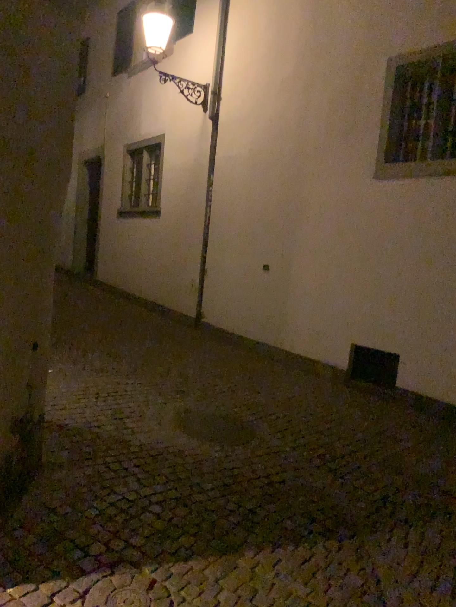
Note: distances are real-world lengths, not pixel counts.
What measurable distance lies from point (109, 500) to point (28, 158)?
2.01 m

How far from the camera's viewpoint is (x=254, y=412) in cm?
482

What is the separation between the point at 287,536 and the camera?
9.47 ft

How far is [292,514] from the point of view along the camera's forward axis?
3.12 meters

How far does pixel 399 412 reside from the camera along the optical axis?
4.95m

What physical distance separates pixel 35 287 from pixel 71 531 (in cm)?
135

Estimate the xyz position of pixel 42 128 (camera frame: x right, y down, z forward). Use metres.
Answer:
(-1.02, -0.93, 2.79)

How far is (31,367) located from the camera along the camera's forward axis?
117 inches

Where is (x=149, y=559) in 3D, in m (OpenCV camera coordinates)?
(-0.39, 1.31, 2.53)

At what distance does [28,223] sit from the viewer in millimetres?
2797

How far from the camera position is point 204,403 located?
4906 mm

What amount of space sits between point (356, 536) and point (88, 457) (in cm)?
182

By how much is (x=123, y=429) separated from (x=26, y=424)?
3.73 feet

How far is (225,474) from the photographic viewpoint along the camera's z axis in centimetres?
353

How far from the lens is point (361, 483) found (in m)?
3.62

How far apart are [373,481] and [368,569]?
1023mm

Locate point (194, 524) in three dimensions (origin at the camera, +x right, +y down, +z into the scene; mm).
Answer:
(-183, 1291, 2869)
